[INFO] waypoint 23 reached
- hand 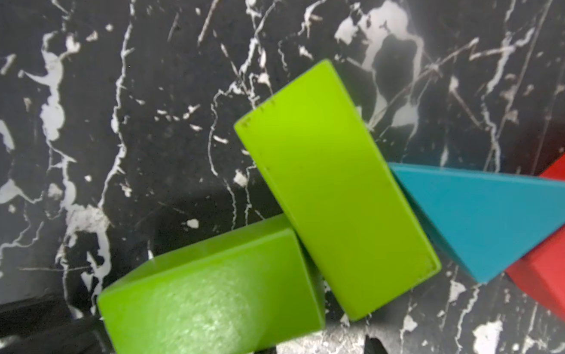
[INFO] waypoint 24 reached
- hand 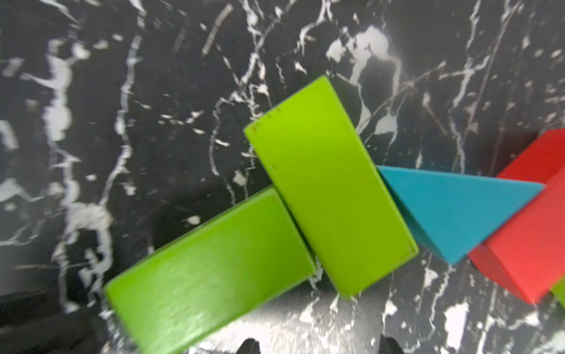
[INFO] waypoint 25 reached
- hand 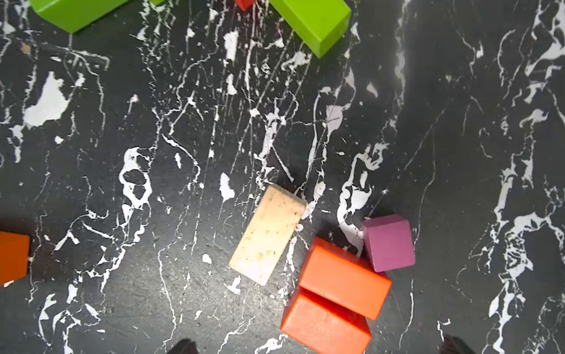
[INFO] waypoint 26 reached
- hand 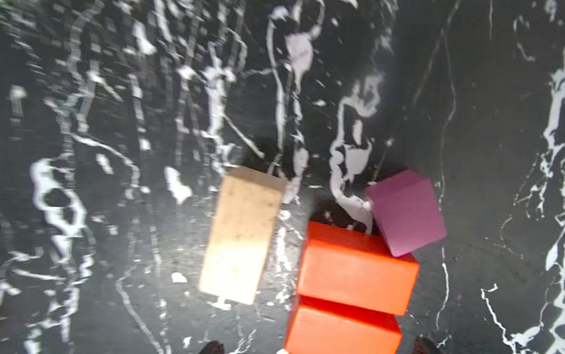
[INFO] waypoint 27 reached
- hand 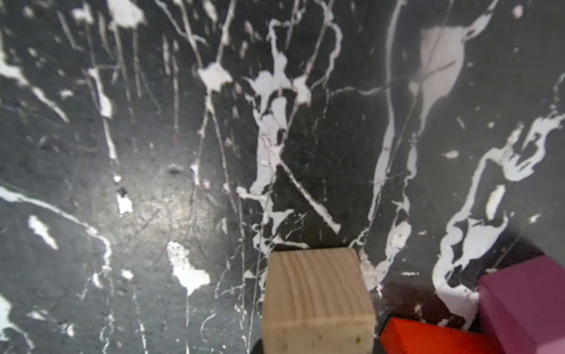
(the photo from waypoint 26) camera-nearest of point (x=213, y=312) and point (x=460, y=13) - point (x=460, y=13)
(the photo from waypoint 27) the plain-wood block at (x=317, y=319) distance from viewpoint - 7.1 cm
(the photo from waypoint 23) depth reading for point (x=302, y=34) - 10.4 cm
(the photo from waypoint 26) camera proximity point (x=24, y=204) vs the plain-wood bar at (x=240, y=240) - the plain-wood bar at (x=240, y=240)
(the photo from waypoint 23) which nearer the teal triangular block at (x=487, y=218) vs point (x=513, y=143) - the teal triangular block at (x=487, y=218)
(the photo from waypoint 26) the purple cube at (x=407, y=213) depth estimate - 13.0 cm
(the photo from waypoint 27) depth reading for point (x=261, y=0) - 7.3 cm
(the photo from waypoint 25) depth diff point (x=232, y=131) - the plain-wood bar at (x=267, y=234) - 3.2 cm
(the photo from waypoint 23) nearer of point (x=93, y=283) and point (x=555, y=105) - point (x=555, y=105)
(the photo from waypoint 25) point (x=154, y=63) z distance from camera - 23.8 cm
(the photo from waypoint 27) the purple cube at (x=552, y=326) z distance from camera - 7.7 cm
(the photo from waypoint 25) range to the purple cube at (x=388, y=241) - 18.9 cm
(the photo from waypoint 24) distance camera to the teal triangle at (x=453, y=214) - 8.9 cm
